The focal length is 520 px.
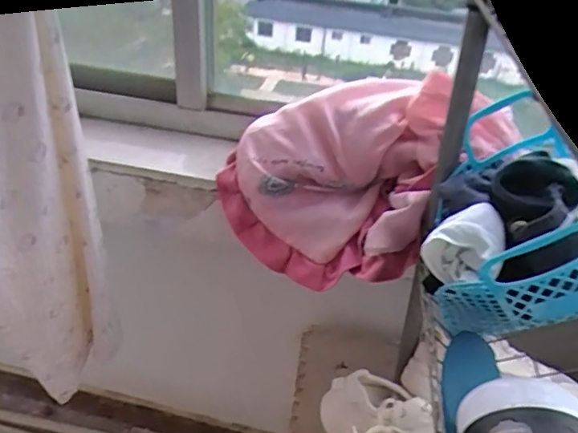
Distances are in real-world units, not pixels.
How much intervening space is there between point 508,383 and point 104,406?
120.8 cm

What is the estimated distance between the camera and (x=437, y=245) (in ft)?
1.695

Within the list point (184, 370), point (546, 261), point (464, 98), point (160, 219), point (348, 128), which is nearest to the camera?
point (546, 261)

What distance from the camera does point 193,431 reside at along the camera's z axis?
4.513 ft

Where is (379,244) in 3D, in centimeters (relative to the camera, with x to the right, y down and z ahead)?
(11.5, 3.6, 66.8)

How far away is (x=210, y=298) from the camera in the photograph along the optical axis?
1.047 metres

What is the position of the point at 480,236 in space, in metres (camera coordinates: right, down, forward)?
(0.182, 0.019, 0.499)

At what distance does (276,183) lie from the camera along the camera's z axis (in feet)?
2.299

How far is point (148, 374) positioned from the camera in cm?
128.6

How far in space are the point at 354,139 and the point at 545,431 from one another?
41.0cm

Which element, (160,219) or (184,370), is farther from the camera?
(184,370)

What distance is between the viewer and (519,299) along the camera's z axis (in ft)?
1.625

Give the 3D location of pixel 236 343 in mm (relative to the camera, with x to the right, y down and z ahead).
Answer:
(-119, 288, 1186)

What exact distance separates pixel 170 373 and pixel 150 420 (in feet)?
0.682

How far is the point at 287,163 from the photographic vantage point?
0.691m

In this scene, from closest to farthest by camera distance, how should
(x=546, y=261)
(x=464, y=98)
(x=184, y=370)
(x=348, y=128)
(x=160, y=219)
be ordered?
(x=546, y=261), (x=464, y=98), (x=348, y=128), (x=160, y=219), (x=184, y=370)

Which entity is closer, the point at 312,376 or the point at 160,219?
the point at 160,219

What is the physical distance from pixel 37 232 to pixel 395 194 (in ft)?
1.451

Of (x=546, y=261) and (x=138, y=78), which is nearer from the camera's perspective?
(x=546, y=261)

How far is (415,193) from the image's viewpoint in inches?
25.57

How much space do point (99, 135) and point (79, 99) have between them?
0.217ft

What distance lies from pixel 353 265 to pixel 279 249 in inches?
4.16

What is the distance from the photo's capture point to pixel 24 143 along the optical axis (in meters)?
0.553
